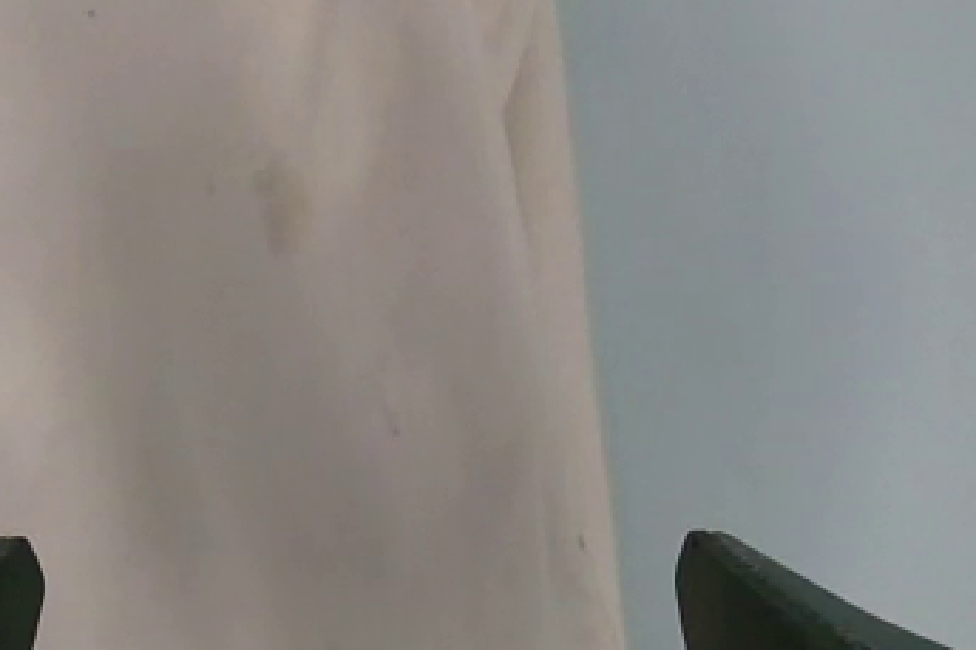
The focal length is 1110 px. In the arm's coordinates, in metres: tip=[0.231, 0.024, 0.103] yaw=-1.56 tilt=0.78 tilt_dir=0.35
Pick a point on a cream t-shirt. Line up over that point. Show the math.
Cream t-shirt: pixel (160, 364)
Where the gripper would land: (477, 459)
Offset right in the image ≈ -0.071 m
Offset up in the image ≈ 0.017 m
Image right, in the arm's axes = (cos(yaw), sin(yaw)) = (cos(-1.56), sin(-1.56)) = (0.011, -1.000)
Image up, in the arm's axes = (-sin(yaw), cos(yaw)) = (1.000, 0.011)
Move = offset right · image right + offset up · image up = -0.071 · (0.011, -1.000) + 0.017 · (1.000, 0.011) = (0.016, 0.071) m
Goal = tip + move = (0.231, 0.024) + (0.016, 0.071) = (0.247, 0.095) m
Distance to move = √(0.016² + 0.071²) = 0.073 m
Lined up to begin with (within 0.02 m)? 0.073 ≥ 0.02, so no
